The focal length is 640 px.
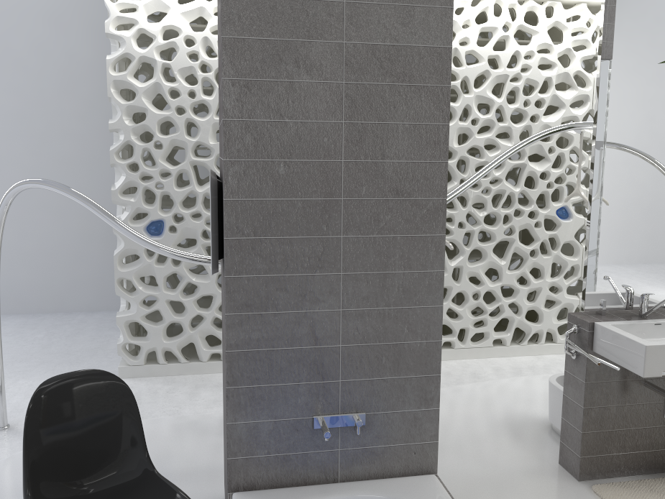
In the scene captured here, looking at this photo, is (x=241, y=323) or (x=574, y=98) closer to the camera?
(x=241, y=323)

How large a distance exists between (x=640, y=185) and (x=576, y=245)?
2596 millimetres

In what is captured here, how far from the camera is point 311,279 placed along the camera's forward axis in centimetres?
226

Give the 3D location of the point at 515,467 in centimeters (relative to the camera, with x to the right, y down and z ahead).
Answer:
(99, 118, 346)

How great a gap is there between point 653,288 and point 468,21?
2.89 metres

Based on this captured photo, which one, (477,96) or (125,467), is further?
(477,96)

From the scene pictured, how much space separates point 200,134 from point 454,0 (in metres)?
2.35

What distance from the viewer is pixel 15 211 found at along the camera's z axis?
693 cm

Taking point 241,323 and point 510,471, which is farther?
point 510,471

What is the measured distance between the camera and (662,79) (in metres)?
3.19

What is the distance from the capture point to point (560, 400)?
3781 mm

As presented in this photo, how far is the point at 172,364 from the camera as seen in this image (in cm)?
521

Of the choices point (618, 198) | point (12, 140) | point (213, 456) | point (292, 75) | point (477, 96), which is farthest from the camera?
point (12, 140)

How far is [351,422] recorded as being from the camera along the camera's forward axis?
2361 millimetres

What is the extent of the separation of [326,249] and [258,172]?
0.36 m

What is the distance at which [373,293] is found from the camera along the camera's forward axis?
2.31m

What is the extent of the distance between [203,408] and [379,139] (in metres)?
3.01

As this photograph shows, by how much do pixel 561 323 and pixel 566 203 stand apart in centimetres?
110

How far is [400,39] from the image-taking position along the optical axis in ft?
7.19

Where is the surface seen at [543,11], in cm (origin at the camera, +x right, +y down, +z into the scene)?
(179, -201, 534)

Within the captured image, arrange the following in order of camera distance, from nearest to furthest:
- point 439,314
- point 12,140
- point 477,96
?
point 439,314, point 477,96, point 12,140

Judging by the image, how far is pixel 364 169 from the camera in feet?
7.34

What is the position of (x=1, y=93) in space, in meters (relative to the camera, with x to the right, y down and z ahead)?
(-3.49, -1.65, 6.72)
